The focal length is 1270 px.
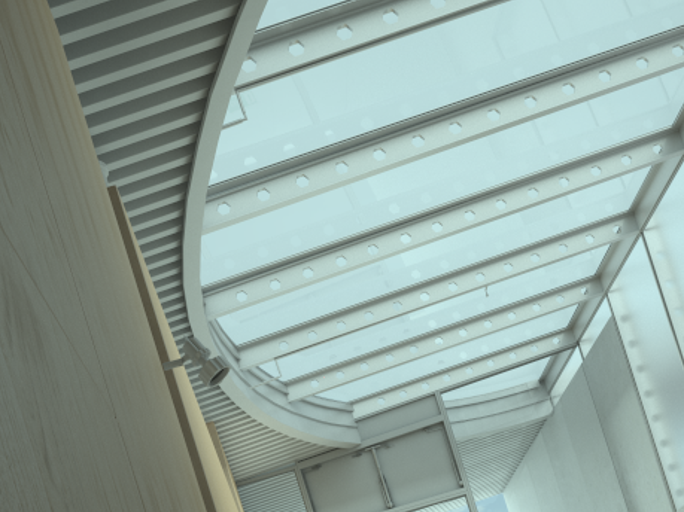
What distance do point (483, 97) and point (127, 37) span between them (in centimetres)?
381

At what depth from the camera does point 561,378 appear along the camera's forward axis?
16.7m

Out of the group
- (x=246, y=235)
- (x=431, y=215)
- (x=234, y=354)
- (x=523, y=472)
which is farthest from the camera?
(x=523, y=472)

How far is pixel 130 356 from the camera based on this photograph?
2.79m

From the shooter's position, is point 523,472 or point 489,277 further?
point 523,472

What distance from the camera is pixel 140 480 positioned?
6.52 ft

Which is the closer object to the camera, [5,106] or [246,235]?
[5,106]

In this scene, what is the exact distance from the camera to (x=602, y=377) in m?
16.0

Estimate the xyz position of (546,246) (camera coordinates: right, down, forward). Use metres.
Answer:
(2.07, -0.11, 13.67)

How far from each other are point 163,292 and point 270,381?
435 cm

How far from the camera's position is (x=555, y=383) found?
1670 cm

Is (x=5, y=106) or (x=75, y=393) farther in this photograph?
(x=5, y=106)

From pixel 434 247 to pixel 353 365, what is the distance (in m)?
2.69

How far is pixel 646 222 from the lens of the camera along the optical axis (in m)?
13.5

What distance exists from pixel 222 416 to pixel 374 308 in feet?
6.15

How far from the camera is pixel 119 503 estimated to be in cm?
156

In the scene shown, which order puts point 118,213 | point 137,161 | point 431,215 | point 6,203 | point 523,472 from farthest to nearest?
point 523,472 → point 431,215 → point 137,161 → point 118,213 → point 6,203

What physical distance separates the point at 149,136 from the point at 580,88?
3.80 m

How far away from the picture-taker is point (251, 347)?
521 inches

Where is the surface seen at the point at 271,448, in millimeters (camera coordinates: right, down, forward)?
(-852, 2142, 15241)

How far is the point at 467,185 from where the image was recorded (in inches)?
460

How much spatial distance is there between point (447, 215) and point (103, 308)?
9560 mm

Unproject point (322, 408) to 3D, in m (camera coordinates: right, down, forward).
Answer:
(-0.26, 1.74, 15.80)
